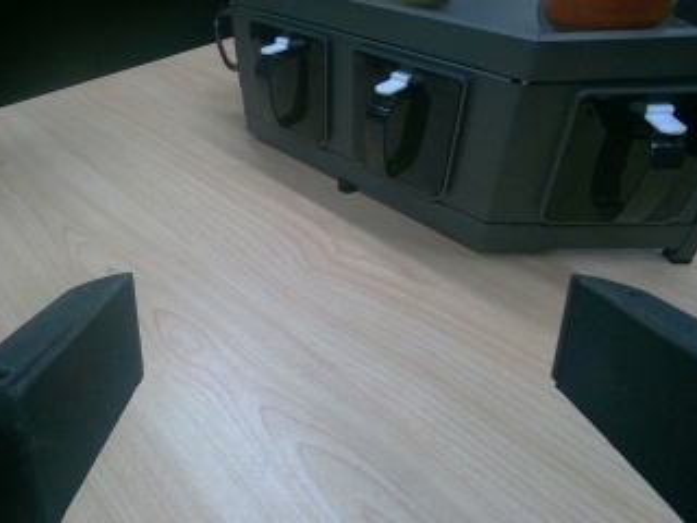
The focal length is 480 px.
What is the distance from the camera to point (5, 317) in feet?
0.883

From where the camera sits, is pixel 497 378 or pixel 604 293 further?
pixel 497 378

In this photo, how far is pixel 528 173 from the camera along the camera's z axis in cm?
27.4

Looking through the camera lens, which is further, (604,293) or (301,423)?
(301,423)

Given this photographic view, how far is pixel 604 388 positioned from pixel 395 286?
0.211 metres

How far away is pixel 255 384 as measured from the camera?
242 mm

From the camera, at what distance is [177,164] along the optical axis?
413mm

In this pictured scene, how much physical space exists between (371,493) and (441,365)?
3.13 inches

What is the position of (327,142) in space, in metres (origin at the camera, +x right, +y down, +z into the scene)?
(-0.017, -0.092, 0.369)

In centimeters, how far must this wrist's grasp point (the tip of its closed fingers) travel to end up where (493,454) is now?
14.9

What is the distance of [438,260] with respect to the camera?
0.322 meters

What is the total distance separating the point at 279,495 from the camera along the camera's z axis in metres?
0.200

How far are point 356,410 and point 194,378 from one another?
0.086 m

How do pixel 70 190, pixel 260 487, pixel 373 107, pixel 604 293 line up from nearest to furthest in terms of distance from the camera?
pixel 604 293
pixel 260 487
pixel 373 107
pixel 70 190

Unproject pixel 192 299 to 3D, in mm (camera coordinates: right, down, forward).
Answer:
(-97, 24, 287)

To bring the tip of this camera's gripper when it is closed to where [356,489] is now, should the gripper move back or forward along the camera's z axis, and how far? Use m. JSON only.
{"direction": "forward", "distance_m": 0.091}

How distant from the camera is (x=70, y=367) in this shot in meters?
0.067

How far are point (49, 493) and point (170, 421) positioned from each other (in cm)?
17.4

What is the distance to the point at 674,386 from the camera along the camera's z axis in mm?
77

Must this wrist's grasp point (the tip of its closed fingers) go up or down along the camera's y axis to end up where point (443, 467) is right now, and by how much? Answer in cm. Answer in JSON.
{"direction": "down", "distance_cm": 8.4}

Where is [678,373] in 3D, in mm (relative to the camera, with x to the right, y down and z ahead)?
(50, 17, 76)

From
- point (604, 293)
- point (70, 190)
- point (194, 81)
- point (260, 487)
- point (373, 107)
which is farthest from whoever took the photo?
point (194, 81)

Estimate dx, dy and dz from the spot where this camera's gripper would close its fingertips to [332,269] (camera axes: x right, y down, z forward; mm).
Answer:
(-9, -2, 199)

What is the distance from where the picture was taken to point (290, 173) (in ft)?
1.327

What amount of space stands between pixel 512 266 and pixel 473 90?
0.390 feet

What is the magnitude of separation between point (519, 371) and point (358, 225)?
0.150 metres

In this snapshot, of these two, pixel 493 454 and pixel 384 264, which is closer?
pixel 493 454
